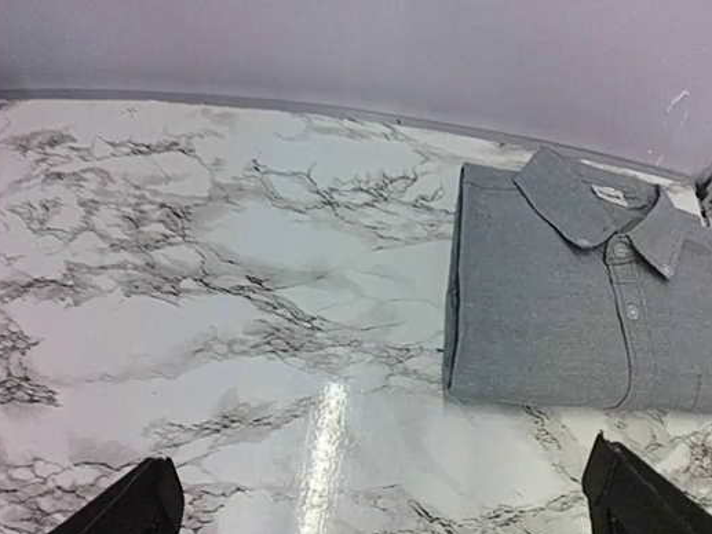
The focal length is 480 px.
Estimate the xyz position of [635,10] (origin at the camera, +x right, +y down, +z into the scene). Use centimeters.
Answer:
(24.2, -22.2, 32.0)

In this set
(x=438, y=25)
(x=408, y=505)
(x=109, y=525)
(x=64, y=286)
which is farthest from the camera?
(x=438, y=25)

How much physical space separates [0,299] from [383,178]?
356 mm

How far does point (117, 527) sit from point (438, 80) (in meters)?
0.441

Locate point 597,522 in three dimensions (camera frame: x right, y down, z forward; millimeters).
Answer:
(56, 61, 91)

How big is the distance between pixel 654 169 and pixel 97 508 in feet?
1.815

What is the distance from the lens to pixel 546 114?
438 millimetres

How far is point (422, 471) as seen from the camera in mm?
285

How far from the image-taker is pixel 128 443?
28.3 centimetres

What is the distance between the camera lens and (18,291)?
0.335 m

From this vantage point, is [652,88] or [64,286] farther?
[652,88]

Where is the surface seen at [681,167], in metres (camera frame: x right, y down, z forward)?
(0.376, -0.113, 0.453)

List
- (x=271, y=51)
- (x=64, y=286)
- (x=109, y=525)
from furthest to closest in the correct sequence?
(x=271, y=51) → (x=64, y=286) → (x=109, y=525)

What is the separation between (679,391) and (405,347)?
0.680 ft

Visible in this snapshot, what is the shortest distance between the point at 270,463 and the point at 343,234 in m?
0.184

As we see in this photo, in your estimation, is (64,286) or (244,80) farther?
(244,80)

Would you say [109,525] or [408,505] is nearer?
[109,525]

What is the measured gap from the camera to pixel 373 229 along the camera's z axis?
0.383m

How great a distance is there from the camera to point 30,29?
1.345ft

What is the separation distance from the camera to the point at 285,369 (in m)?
0.318

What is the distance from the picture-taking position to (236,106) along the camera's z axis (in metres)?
0.456

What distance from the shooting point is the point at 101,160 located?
16.25 inches

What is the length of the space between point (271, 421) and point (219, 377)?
0.157ft
